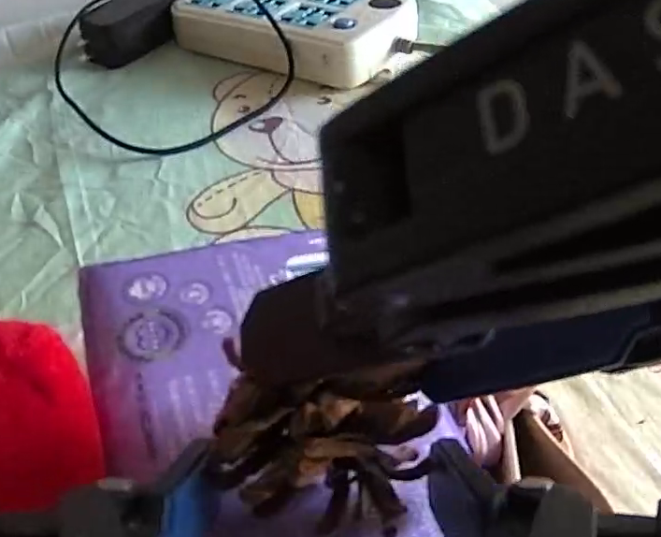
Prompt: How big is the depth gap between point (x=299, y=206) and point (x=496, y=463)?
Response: 15.3 cm.

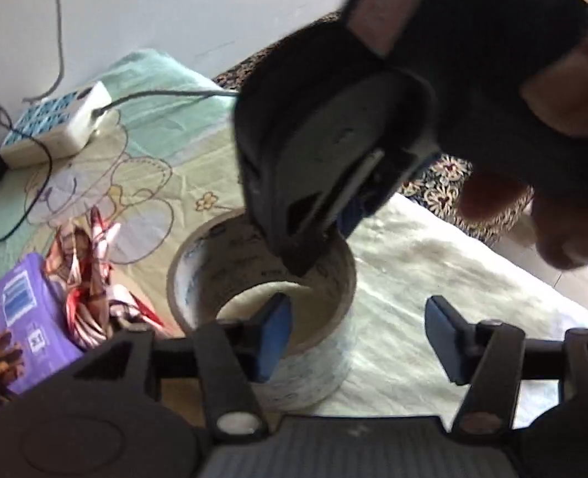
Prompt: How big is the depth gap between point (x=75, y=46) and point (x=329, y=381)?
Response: 30.2 cm.

